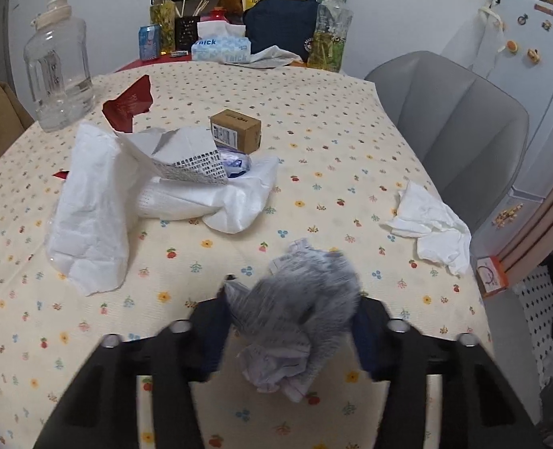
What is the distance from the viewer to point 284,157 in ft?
0.794

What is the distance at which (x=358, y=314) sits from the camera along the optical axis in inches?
3.53

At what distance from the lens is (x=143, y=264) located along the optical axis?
0.148 m

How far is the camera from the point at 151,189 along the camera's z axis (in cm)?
15.1

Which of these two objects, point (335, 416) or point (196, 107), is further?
point (196, 107)

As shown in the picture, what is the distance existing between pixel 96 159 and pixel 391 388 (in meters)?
0.169

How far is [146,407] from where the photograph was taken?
0.298 feet

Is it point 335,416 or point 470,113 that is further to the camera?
point 470,113

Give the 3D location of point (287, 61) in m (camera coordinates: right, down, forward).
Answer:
(0.025, -0.415, 0.534)

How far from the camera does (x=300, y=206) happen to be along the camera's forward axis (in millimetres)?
200

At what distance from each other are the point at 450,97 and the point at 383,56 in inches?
20.71

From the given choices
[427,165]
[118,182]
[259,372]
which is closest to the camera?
[259,372]

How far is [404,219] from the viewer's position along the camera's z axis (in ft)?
0.628

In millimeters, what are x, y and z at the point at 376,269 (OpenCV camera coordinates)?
(72, 33, 166)

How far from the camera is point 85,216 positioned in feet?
0.375

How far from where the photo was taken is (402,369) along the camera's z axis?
0.178ft

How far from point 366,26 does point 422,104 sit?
1.708ft

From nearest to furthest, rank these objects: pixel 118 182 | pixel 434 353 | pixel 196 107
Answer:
pixel 434 353
pixel 118 182
pixel 196 107

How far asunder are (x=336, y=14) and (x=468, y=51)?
0.834m

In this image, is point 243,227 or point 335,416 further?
point 243,227

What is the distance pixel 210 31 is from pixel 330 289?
61.0 cm

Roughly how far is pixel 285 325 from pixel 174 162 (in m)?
0.098

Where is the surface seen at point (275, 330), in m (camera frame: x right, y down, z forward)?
(-0.001, 0.043, 0.094)
